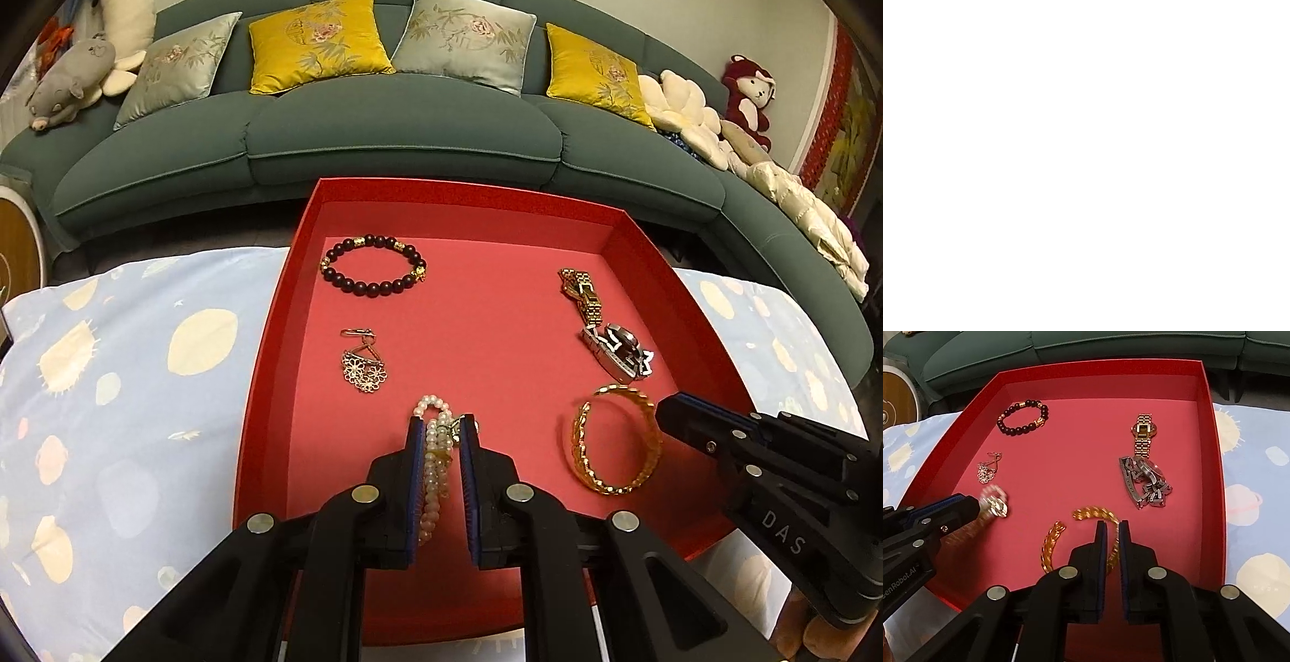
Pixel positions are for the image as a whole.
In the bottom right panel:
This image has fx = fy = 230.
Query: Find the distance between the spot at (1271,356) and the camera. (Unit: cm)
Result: 45.6
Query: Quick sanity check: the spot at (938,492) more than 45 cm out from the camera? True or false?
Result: False.
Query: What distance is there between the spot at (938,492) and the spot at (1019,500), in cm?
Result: 9.3
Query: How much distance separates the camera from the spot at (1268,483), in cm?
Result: 14.5
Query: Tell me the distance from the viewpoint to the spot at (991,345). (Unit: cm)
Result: 70.8
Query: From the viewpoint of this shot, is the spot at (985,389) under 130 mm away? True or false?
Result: False.
